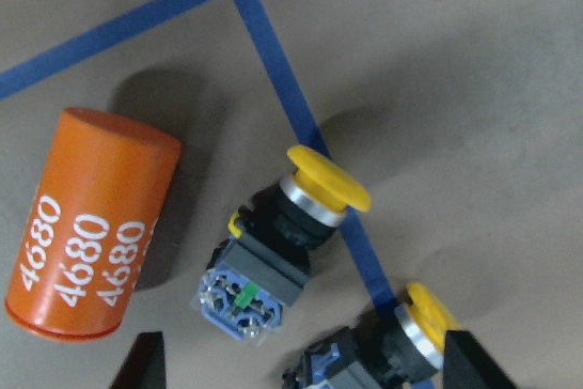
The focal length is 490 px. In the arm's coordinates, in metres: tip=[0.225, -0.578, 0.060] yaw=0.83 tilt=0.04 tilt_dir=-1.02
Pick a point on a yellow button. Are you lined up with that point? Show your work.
Yellow button: pixel (283, 243)
Going straight down, the gripper lands at: (303, 303)
Offset right in the picture ≈ -0.007 m
Offset up in the picture ≈ 0.023 m
Picture right, in the arm's axes = (cos(yaw), sin(yaw)) = (cos(0.83), sin(0.83)) = (0.675, 0.738)
Picture up, in the arm's axes = (-sin(yaw), cos(yaw)) = (-0.738, 0.675)
Move = offset right × picture right + offset up × picture up = -0.007 × (0.675, 0.738) + 0.023 × (-0.738, 0.675) = (-0.022, 0.010) m
Goal = tip + move = (0.225, -0.578) + (-0.022, 0.010) = (0.203, -0.568) m
Length of the move = √((-0.022)² + 0.010²) = 0.024 m
Lined up (within 0.02 m)? 0.024 ≥ 0.02, so no
